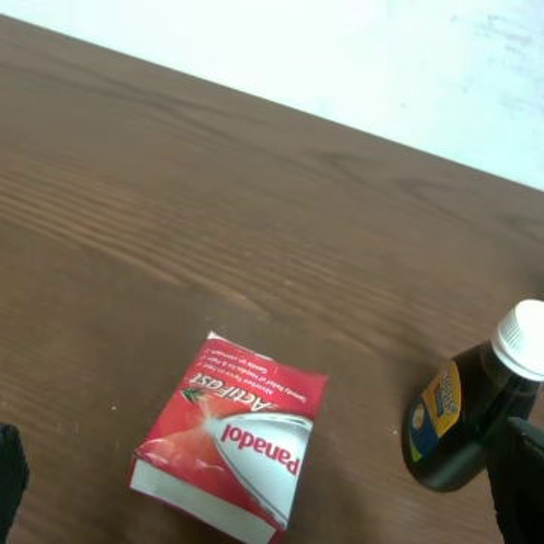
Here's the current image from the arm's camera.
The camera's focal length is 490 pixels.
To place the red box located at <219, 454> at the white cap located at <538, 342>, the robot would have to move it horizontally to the right in the image.
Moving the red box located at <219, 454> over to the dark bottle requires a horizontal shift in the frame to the right.
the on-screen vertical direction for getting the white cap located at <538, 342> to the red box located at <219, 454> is down
